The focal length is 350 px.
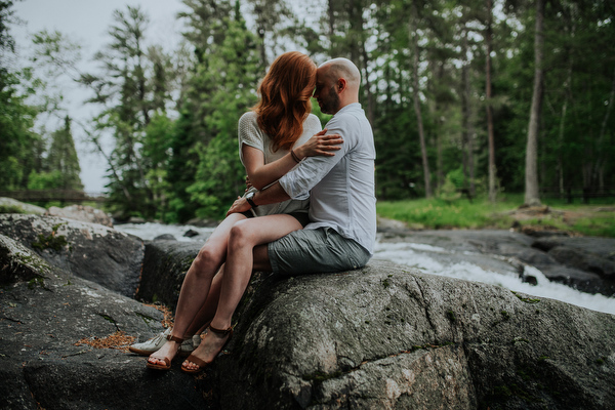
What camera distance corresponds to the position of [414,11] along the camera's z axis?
2144 cm

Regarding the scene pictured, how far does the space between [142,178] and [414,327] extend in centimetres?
2532

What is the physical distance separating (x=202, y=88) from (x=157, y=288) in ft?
67.2

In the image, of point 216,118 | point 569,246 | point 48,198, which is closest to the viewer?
point 569,246

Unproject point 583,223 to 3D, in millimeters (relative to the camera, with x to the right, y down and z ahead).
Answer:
(9035, 620, 11422)

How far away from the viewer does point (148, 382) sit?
206cm

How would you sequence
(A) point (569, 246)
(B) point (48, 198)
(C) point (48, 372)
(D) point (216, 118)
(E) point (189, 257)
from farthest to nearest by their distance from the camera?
(B) point (48, 198) → (D) point (216, 118) → (A) point (569, 246) → (E) point (189, 257) → (C) point (48, 372)

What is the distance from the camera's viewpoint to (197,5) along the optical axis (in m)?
24.0

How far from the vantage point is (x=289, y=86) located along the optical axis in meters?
2.43

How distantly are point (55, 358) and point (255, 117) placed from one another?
1982 mm

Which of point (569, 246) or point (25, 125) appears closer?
point (569, 246)

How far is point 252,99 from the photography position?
16.2m

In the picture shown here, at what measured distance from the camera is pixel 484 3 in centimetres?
1891

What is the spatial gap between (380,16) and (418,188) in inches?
565

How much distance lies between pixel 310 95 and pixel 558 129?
89.4 feet

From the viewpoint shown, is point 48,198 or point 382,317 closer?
point 382,317

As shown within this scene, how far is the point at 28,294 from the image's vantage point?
2.88 m

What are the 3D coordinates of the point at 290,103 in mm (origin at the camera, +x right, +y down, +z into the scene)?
(-119, -716, 2453)

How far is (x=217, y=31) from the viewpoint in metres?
21.8

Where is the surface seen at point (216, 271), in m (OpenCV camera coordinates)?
(-0.58, 0.42, 2.24)

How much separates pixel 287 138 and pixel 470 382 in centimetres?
197

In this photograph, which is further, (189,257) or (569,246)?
(569,246)

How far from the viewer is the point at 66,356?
2195 mm
